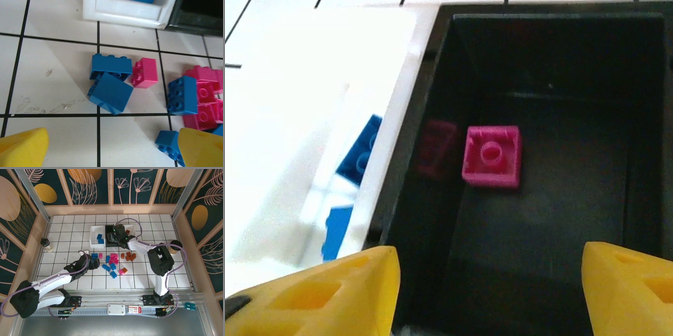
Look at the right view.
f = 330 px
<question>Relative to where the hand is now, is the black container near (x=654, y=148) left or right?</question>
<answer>I'm going with right.</answer>
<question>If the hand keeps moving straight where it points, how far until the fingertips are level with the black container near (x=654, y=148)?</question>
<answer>It's 1.9 inches.</answer>
